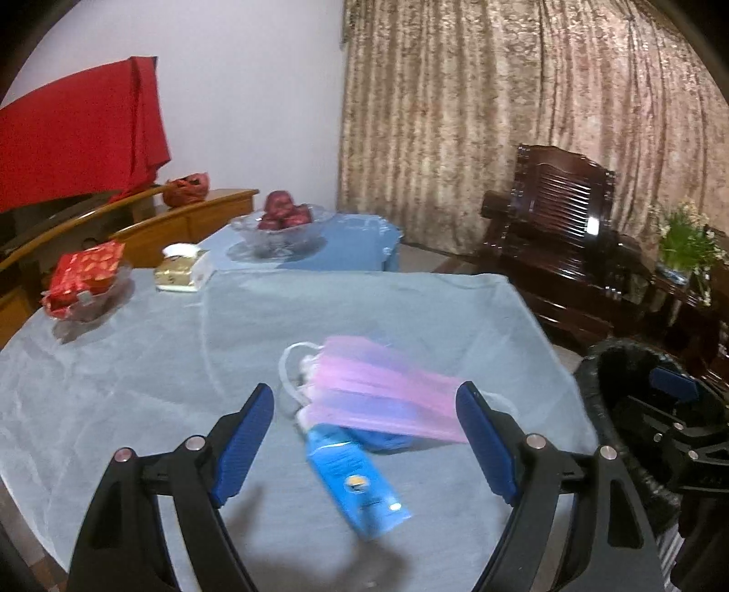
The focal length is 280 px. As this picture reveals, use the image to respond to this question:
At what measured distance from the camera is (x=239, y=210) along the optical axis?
49.64 inches

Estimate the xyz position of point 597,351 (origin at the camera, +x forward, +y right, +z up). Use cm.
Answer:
(30.2, 34.2, -6.1)

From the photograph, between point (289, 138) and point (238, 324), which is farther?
point (289, 138)

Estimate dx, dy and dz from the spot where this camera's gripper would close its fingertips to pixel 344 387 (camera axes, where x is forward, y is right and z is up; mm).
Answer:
(102, -17, -31)

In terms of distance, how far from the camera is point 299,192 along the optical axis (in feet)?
6.783

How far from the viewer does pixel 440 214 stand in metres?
2.055

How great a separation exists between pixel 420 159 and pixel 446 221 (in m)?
0.538

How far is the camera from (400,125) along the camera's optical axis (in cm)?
186.6

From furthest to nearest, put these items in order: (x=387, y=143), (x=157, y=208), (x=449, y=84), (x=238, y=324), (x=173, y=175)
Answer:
(x=387, y=143) > (x=449, y=84) > (x=173, y=175) > (x=157, y=208) > (x=238, y=324)

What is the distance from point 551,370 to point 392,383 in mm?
215

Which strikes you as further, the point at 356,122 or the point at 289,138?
the point at 356,122

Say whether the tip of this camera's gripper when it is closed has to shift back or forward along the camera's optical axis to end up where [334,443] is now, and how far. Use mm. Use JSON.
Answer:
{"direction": "forward", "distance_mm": 96}

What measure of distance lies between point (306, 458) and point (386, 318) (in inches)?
9.49

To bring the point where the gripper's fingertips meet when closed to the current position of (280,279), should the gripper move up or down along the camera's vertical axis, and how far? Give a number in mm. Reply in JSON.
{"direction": "up", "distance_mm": 91}

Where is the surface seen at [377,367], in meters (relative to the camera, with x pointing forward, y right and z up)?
(0.253, 0.012, -0.053)

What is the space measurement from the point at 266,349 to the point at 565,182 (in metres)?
1.864

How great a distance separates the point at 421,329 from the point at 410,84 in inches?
87.50

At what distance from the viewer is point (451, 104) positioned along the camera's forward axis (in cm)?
159.6

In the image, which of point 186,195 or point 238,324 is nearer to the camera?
point 238,324

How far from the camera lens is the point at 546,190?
135.7 centimetres

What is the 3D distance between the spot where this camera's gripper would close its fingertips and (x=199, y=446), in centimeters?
8.2

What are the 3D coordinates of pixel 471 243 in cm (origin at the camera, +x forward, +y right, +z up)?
(202.1, 83.1, 51.8)

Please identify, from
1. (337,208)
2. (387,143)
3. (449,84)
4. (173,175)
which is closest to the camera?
(173,175)

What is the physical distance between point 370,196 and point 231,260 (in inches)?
75.65

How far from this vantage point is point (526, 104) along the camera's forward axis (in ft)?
4.122

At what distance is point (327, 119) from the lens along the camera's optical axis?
197.5 cm

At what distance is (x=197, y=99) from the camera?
105.0 centimetres
